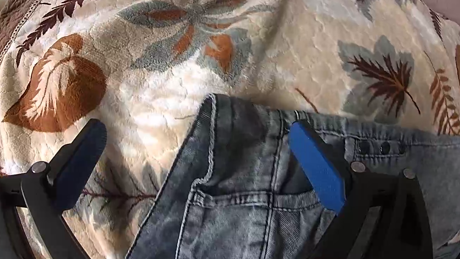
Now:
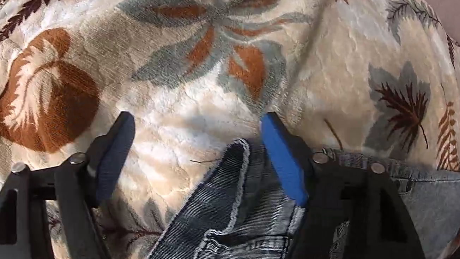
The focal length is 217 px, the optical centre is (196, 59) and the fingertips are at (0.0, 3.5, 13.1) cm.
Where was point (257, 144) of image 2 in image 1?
[223, 96]
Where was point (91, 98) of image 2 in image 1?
[99, 83]
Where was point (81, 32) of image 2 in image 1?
[91, 34]
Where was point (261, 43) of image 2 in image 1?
[230, 31]
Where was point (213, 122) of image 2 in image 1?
[192, 89]
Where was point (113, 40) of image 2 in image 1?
[115, 39]
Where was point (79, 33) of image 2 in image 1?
[89, 35]
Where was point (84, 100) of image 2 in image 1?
[94, 85]
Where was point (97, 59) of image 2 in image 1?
[104, 53]
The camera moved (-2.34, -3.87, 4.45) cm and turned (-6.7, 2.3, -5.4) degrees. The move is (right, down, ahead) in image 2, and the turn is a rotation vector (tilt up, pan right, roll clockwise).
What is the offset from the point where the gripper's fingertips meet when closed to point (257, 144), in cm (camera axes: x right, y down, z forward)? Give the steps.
Match in image 1: (223, 96)
Lens distortion: too large to triangulate
Depth ≈ 12.0 cm
Right of the camera ≈ 3.7 cm
Down from the camera ≈ 5.1 cm
Offset = (right, down, depth) - fingertips = (3.7, 5.1, 12.0) - (0.0, 3.5, 13.1) = (3.7, 1.6, -1.1) cm
Would the fingertips close on that exact spot? maybe
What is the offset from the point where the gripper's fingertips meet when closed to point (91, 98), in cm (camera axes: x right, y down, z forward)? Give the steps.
Match in image 1: (99, 83)
Lens distortion: large, but it has little effect on this depth
Without the rotation = (99, 83) rotated by (6.7, -2.3, 5.4) degrees = (88, 48)
Disparity in y = 48 - 98 = -50 px
Pixels from centre = 48 - 59 = -11 px
Depth = (focal length × move down - pixels from centre × move ahead) / disparity = (217 × (-3.87) - (-11) × 4.45) / (-50) = (-839.79 - (-48.95)) / (-50) = -790.84 / (-50) = 15.8 cm
Right of the camera ≈ -8.5 cm
Down from the camera ≈ 3.2 cm
Offset = (right, down, depth) - fingertips = (-8.5, 3.2, 15.8) - (0.0, 3.5, 13.1) = (-8.5, -0.3, 2.7) cm
Would the fingertips close on that exact spot? no
